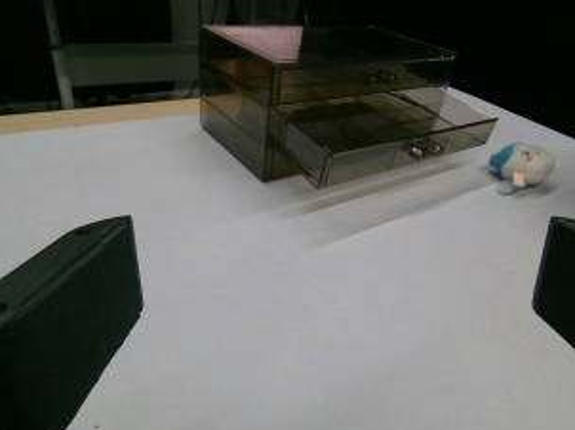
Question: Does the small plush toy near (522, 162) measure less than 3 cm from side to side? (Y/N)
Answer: N

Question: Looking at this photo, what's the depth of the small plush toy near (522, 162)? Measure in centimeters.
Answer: 42.5 cm

